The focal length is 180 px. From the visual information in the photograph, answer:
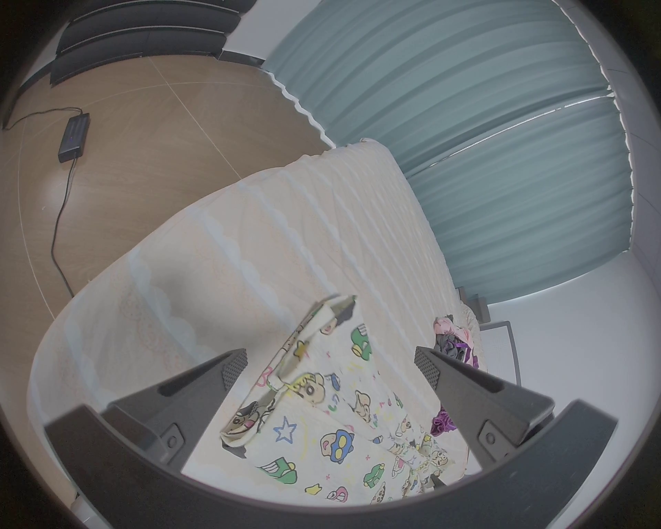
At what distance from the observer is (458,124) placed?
0.88 m

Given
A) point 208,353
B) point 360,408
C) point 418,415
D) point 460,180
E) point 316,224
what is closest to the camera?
point 208,353

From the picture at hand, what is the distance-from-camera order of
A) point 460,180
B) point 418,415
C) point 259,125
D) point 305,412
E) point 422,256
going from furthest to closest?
point 460,180, point 259,125, point 422,256, point 418,415, point 305,412

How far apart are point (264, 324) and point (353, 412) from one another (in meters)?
0.14

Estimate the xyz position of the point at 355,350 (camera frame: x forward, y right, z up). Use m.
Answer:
(0.205, 0.031, -0.105)

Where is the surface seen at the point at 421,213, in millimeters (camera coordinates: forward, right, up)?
(999, 561, 316)

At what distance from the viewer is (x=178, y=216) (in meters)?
0.13

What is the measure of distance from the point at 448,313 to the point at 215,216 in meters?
1.01

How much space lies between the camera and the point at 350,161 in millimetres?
448

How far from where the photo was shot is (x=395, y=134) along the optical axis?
112.5 centimetres

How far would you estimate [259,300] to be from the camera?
15.9 cm

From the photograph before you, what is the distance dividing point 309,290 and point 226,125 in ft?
3.19

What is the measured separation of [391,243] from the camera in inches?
17.51

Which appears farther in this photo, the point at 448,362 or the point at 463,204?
the point at 463,204

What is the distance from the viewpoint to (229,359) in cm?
7.4

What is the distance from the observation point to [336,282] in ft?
0.81

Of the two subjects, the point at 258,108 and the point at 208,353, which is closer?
the point at 208,353

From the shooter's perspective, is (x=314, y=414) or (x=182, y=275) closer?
(x=182, y=275)

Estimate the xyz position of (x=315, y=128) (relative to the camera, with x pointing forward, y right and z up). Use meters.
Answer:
(1.329, -0.131, 1.190)

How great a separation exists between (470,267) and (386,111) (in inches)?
63.30

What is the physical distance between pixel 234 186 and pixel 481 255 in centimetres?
194.7

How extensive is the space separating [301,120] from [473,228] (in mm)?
1718

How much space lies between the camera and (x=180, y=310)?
106 millimetres
